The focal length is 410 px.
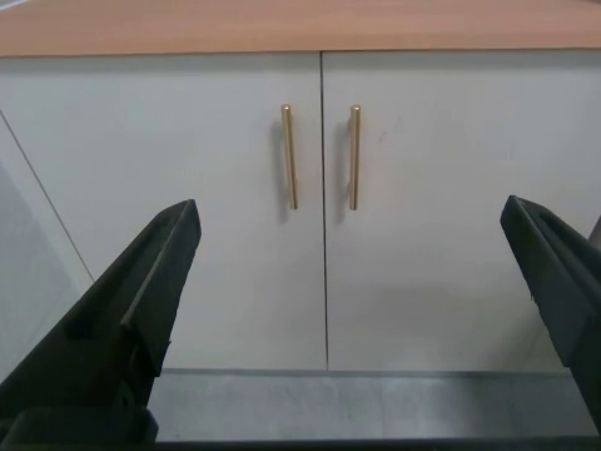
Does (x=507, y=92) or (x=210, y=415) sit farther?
(x=210, y=415)

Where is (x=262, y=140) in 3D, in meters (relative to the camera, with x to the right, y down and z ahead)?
(-0.048, -0.106, 0.510)

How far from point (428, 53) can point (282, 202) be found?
26.6 cm

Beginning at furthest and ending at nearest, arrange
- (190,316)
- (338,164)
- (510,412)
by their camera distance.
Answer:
1. (510,412)
2. (190,316)
3. (338,164)

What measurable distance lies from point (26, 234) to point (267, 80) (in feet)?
1.400

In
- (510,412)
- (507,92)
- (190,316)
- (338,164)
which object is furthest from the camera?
(510,412)

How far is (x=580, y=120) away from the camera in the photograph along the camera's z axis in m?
0.473

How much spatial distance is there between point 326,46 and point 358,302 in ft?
1.428

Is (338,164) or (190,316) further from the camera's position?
(190,316)

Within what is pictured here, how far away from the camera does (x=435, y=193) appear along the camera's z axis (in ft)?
1.811

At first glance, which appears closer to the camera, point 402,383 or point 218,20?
point 218,20

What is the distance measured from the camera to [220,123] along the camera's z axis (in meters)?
0.496

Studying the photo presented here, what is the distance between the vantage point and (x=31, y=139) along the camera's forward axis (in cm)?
52.7

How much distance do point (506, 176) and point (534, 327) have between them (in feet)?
1.209

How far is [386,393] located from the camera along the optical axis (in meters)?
0.906

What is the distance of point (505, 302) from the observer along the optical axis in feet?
2.272

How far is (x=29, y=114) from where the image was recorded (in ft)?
1.655

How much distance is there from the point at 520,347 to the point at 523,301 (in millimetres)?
149

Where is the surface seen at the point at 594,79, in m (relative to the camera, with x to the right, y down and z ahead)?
(0.334, -0.167, 0.439)

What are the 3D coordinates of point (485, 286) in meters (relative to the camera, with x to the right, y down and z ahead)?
(0.314, 0.104, 0.669)

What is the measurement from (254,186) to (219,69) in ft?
0.522

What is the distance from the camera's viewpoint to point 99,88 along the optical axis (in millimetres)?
476

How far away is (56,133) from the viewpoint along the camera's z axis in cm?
51.9
